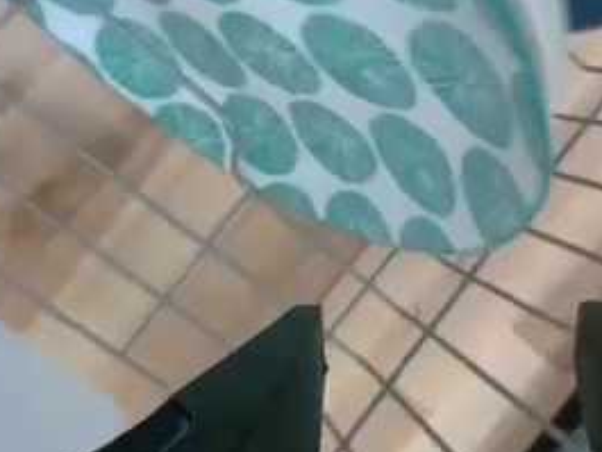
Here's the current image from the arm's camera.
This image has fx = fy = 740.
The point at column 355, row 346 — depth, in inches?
It's roughly 13.2 inches from the lens.
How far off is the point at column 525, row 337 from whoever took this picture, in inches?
13.7 inches from the camera.
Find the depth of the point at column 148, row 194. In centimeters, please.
Somewhere near 31.3 centimeters.
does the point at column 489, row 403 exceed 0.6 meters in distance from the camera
no
